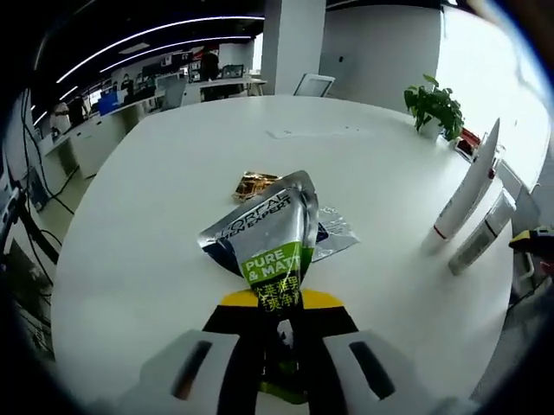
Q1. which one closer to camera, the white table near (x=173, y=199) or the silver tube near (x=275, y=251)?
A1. the silver tube

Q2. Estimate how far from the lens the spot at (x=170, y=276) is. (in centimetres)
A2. 14.2 centimetres

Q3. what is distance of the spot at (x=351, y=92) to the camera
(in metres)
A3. 2.506 metres

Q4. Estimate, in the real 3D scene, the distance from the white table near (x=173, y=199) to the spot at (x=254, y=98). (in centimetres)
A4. 74.4 centimetres

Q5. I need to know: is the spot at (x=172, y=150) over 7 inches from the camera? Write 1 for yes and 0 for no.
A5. 1

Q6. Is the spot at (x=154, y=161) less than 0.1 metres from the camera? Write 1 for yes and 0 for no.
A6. 0

